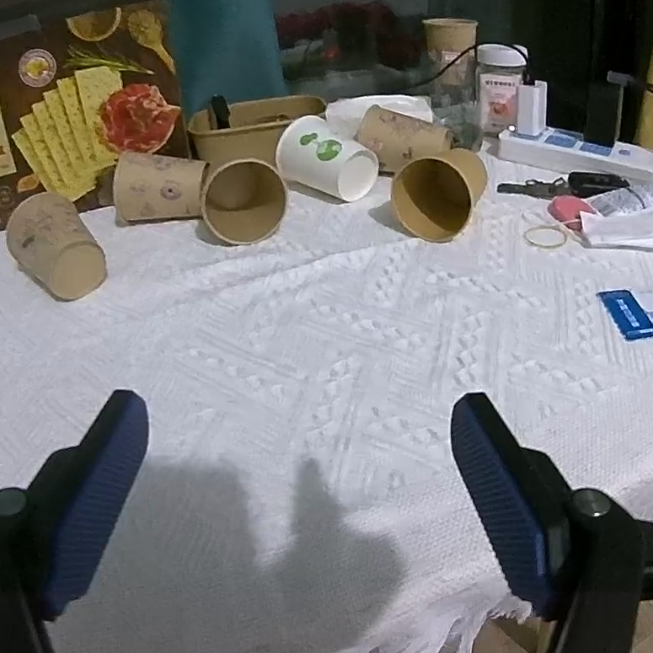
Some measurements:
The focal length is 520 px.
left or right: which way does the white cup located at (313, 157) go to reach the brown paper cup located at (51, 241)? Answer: Left.
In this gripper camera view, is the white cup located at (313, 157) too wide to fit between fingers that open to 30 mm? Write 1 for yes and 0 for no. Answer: 1
